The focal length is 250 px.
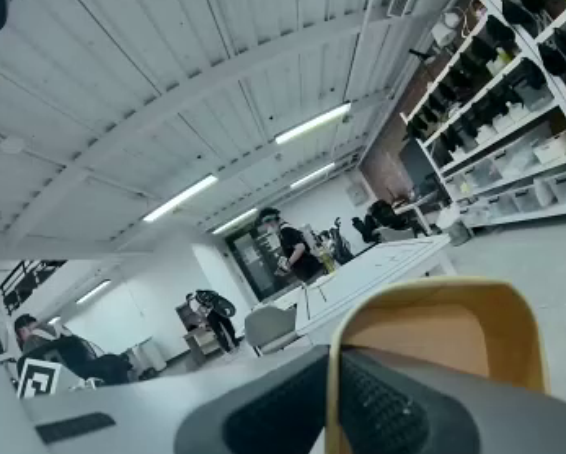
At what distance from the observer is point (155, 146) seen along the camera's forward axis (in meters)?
2.912

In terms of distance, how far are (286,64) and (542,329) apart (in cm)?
331.9

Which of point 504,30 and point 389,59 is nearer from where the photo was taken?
point 504,30

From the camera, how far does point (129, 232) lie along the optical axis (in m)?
4.439

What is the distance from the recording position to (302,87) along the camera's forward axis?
318.1 cm

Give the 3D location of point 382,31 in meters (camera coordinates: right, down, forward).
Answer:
(1.173, -2.550, 2.511)

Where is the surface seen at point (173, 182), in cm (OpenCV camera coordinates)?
(-179.5, -71.8, 396.4)

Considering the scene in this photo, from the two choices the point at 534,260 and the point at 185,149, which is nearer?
the point at 534,260

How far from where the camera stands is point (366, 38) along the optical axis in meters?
2.574

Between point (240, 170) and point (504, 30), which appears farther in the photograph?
point (240, 170)

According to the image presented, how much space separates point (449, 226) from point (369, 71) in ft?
8.885

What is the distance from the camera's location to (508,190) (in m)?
1.855

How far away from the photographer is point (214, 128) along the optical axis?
319.3 cm

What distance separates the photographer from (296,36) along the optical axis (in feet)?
7.060

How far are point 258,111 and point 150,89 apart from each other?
1.547 metres

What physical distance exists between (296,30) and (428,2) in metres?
1.474

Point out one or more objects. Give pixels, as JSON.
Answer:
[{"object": "container", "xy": [462, 345]}]

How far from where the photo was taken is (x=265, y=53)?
2.171 metres
